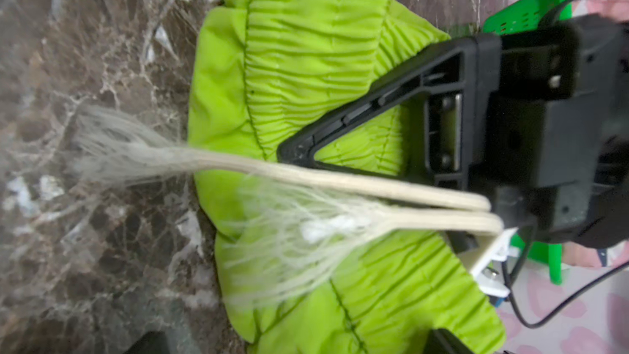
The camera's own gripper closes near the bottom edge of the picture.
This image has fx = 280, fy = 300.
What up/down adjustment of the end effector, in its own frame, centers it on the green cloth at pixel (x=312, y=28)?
Up: 8.9 cm
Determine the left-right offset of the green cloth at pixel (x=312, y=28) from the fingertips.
Right: 0.5 cm
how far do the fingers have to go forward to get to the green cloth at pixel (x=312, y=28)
5.5 cm
